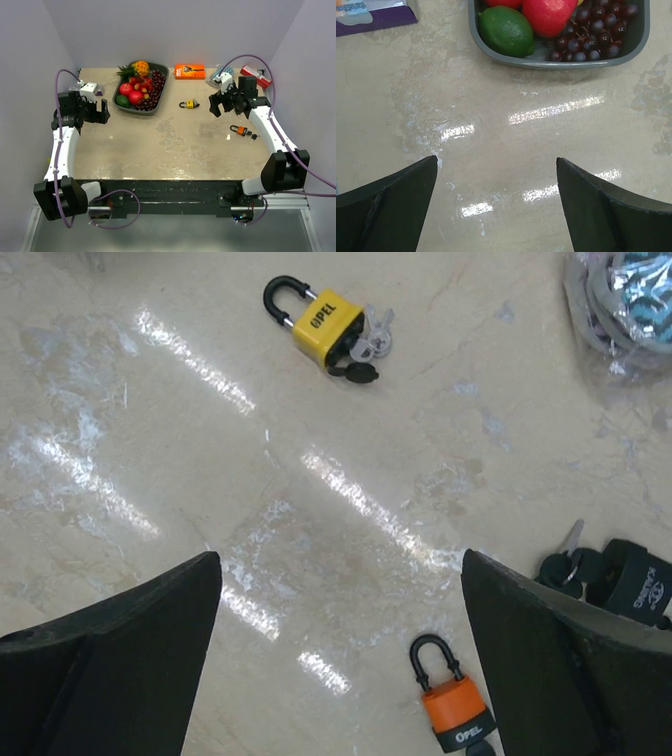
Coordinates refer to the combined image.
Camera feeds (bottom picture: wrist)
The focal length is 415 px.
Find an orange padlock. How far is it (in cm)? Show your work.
Location: (457, 708)
Edge pixels: (424, 707), (473, 682)
Size in pixels = √((473 - 424)² + (707 - 682)²) = 55 px
Physical size ≈ 4.3 cm
Depth = focal length × physical size / size in pixels = 415 × 4.3 / 55 = 32.4 cm
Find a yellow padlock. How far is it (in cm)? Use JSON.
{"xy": [320, 323], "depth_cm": 29.6}
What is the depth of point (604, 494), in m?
0.33
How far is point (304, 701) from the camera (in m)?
0.33
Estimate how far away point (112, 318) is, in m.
0.32
